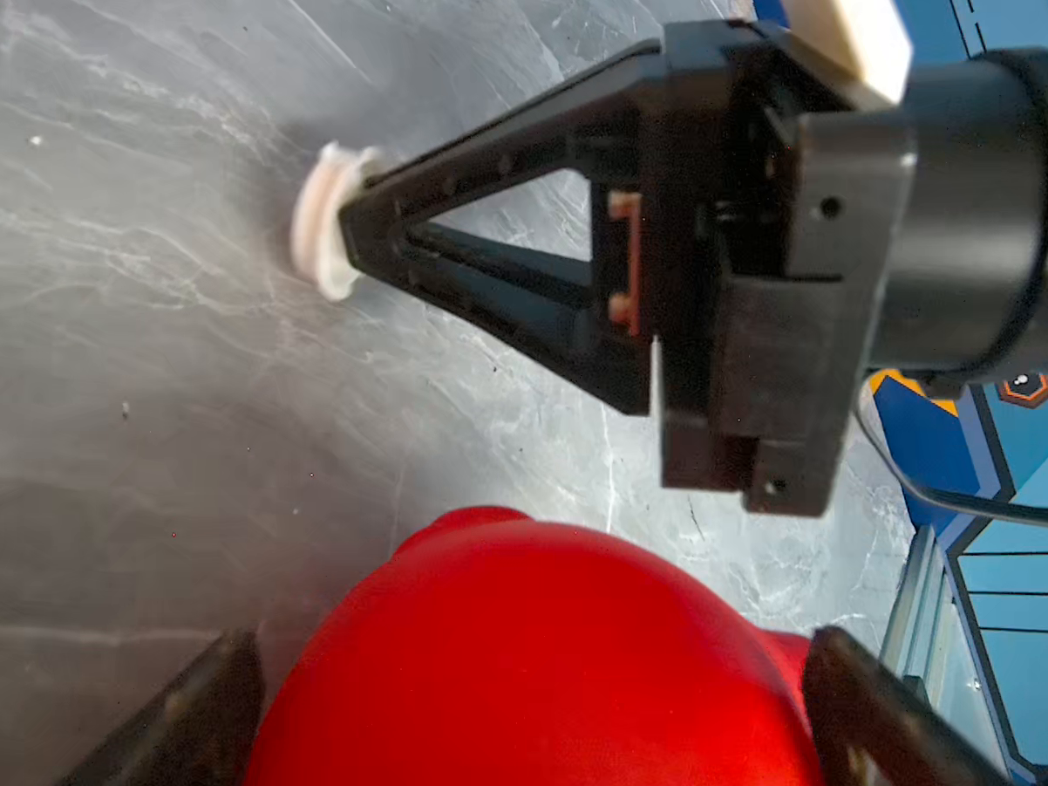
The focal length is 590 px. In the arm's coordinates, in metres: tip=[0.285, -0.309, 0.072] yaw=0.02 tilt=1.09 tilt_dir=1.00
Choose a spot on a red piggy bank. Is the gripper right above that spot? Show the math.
Red piggy bank: pixel (534, 724)
Going straight down, the gripper lands at: (537, 663)
Error right in the image ≈ -0.018 m
Error up in the image ≈ -0.004 m
Image right, in the arm's axes = (cos(yaw), sin(yaw)) = (cos(0.02), sin(0.02)) = (1.000, 0.020)
Image up, in the arm's axes = (-sin(yaw), cos(yaw)) = (-0.020, 1.000)
Move = error right × image right + error up × image up = -0.018 × (1.000, 0.020) + (-0.004) × (-0.020, 1.000) = (-0.018, -0.004) m
Target = tip + move = (0.285, -0.309) + (-0.018, -0.004) = (0.267, -0.313) m
Distance to move = √((-0.018)² + (-0.004)²) = 0.018 m
Lined up (within 0.02 m)? 0.018 < 0.02, so yes
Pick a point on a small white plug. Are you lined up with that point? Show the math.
Small white plug: pixel (325, 226)
Going straight down, the gripper lands at: (537, 663)
Error right in the image ≈ -0.020 m
Error up in the image ≈ 0.087 m
Image right, in the arm's axes = (cos(yaw), sin(yaw)) = (cos(0.02), sin(0.02)) = (1.000, 0.020)
Image up, in the arm's axes = (-sin(yaw), cos(yaw)) = (-0.020, 1.000)
Move = error right × image right + error up × image up = -0.020 × (1.000, 0.020) + 0.087 × (-0.020, 1.000) = (-0.022, 0.087) m
Target = tip + move = (0.285, -0.309) + (-0.022, 0.087) = (0.263, -0.222) m
Distance to move = √((-0.022)² + 0.087²) = 0.090 m
Lined up (within 0.02 m)? 0.090 ≥ 0.02, so no
